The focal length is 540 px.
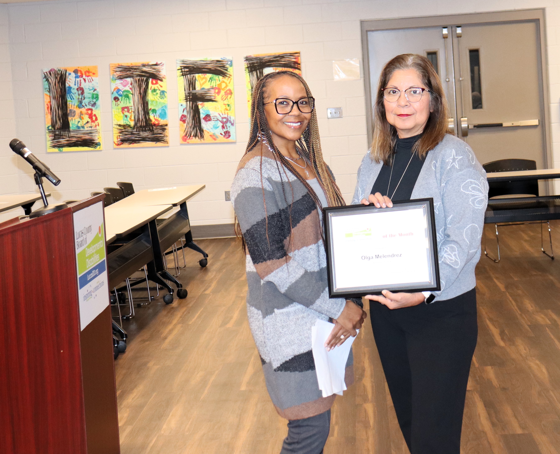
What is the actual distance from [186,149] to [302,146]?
533 centimetres

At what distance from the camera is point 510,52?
6.57 metres

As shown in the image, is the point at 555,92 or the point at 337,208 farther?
the point at 555,92

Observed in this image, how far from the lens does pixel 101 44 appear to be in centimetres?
666

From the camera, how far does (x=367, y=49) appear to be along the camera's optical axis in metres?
6.59

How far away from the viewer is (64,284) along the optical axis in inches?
62.1

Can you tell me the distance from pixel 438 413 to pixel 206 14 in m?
6.13

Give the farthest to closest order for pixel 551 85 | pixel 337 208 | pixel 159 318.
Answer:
pixel 551 85 → pixel 159 318 → pixel 337 208

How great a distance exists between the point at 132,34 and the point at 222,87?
4.17ft

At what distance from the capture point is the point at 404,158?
1538 mm

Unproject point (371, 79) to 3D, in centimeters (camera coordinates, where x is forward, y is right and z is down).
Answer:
(671, 113, -182)

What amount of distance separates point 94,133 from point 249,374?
15.7ft

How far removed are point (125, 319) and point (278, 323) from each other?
2.93 metres

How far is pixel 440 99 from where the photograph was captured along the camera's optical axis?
1.46 metres

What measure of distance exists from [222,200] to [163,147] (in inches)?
38.6

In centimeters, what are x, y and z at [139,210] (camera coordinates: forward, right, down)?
(443, -114, -14)

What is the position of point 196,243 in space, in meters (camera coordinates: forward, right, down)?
(6.77, -1.04, 0.20)

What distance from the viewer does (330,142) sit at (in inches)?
265

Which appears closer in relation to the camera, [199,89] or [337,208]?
[337,208]

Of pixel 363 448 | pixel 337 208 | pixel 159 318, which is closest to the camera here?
pixel 337 208

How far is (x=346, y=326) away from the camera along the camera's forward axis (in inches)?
55.6

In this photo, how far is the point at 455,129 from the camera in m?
6.72

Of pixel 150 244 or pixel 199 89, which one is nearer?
pixel 150 244
